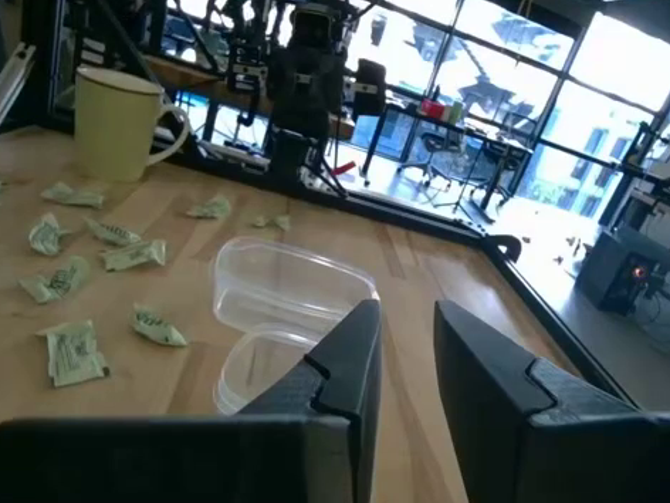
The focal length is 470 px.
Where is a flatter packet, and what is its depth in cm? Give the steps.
Location: (61, 193)
Endpoints: (47, 189), (101, 204)
Size in the image = √((101 − 47)² + (204 − 189)²) = 56 px
True size ≈ 5.7 cm
Depth = focal length × true size ÷ size in the image = 470 × 5.7 ÷ 56 = 47.8 cm
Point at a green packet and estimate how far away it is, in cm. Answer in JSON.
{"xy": [46, 290], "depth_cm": 33.9}
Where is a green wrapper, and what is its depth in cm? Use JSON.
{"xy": [78, 364], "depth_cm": 29.0}
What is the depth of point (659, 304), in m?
3.43
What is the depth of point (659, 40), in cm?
407.9
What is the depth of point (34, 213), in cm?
43.8
